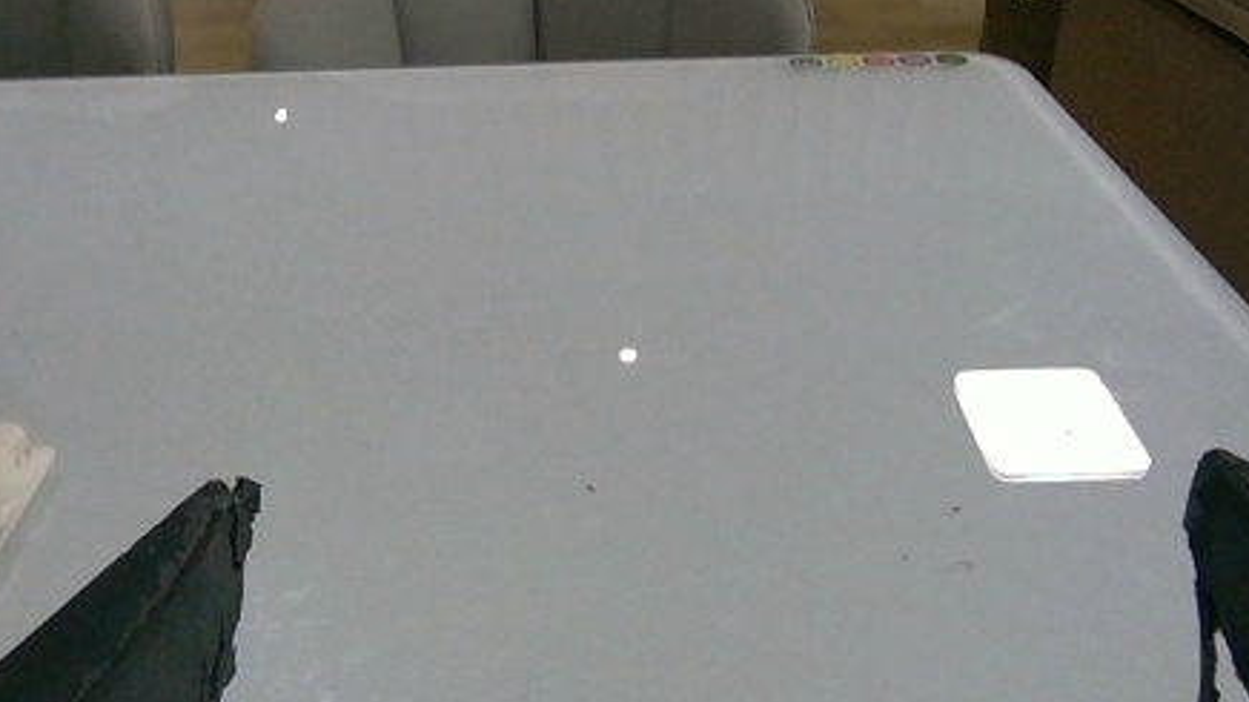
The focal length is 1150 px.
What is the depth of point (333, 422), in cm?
52.9
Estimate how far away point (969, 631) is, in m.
0.416
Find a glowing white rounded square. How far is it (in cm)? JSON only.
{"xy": [1047, 422], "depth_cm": 52.0}
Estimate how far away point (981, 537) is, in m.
0.458
